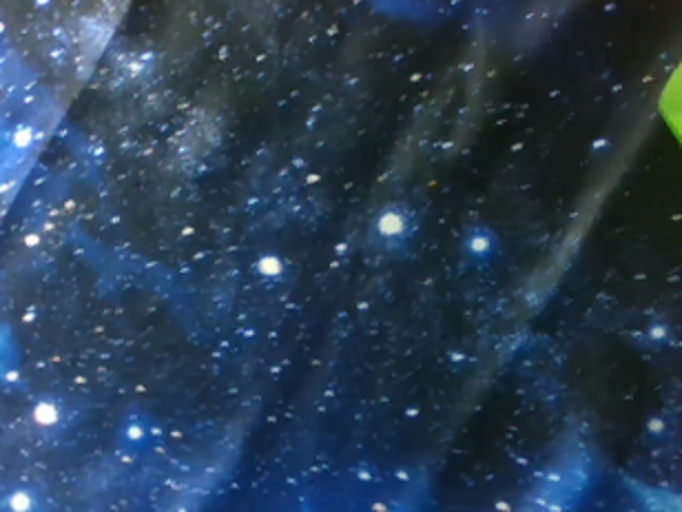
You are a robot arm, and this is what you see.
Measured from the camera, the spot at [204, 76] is 0.421 m away.
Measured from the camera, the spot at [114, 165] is 0.421 m away.
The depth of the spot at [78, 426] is 0.421 m.
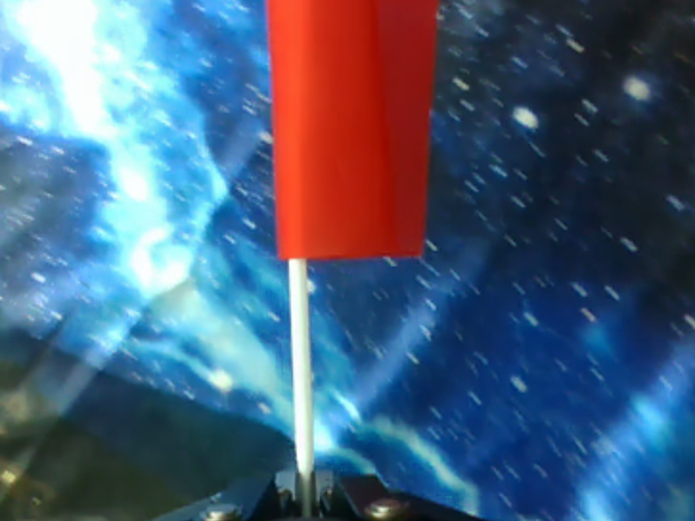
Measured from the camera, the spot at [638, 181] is 0.448 m away.
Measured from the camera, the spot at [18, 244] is 0.490 m away.
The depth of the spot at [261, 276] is 0.481 m.
